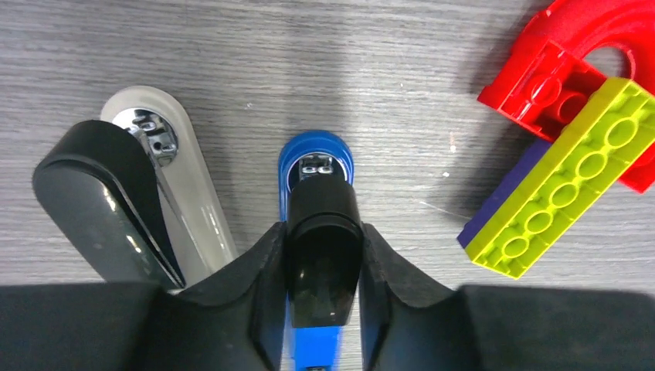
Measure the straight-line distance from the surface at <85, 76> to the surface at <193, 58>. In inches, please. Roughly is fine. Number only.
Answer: 2
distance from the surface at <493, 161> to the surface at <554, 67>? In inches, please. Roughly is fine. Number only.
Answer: 2
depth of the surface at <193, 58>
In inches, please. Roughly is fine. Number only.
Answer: 6
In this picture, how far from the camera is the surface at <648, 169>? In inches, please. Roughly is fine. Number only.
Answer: 6
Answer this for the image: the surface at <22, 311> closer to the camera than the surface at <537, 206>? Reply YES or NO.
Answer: YES
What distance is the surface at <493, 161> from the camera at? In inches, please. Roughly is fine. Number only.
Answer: 7
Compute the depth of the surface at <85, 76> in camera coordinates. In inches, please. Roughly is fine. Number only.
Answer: 6
